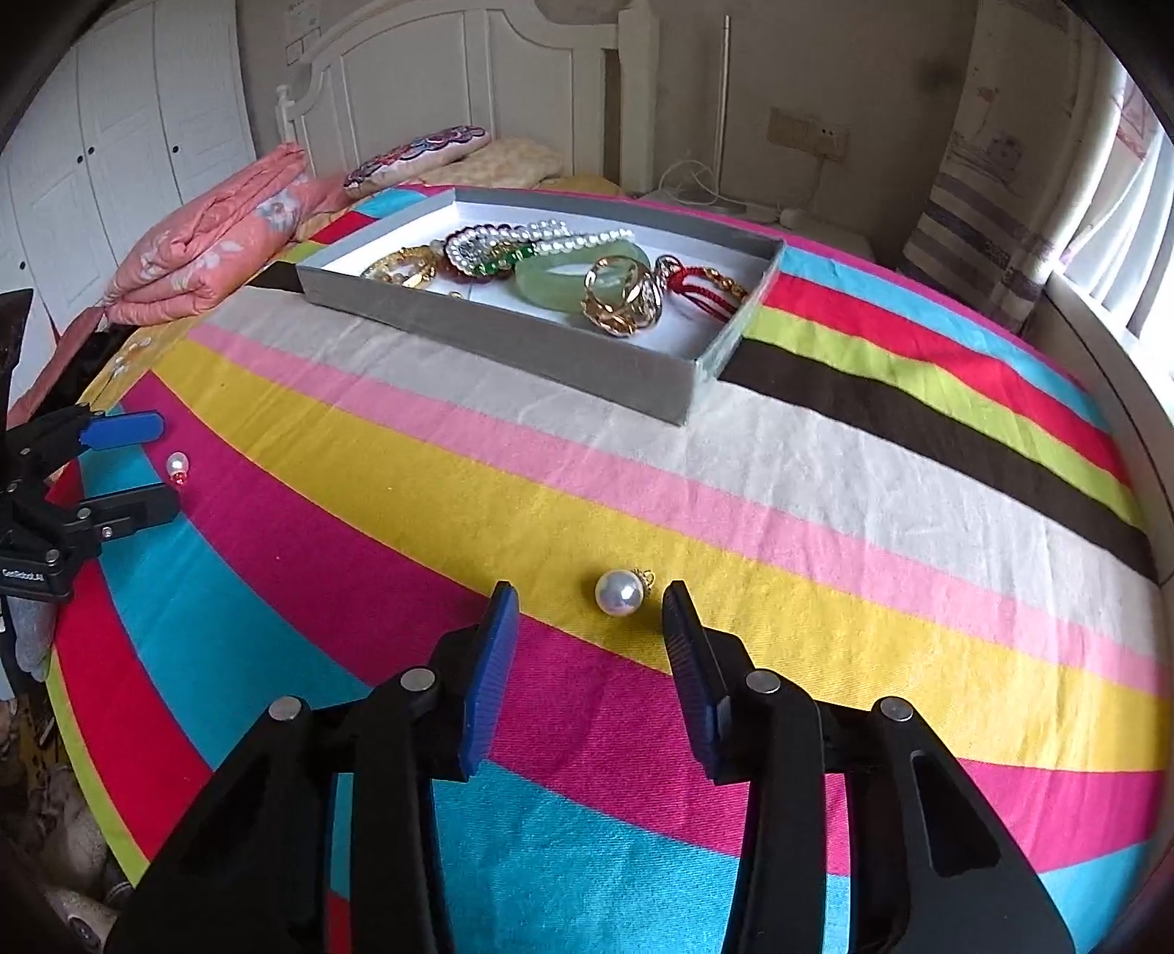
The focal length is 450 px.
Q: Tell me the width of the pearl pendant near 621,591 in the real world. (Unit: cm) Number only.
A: 1.5
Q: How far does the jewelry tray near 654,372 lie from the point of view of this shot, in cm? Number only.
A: 15.9
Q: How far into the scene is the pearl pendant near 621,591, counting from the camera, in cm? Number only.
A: 12.2
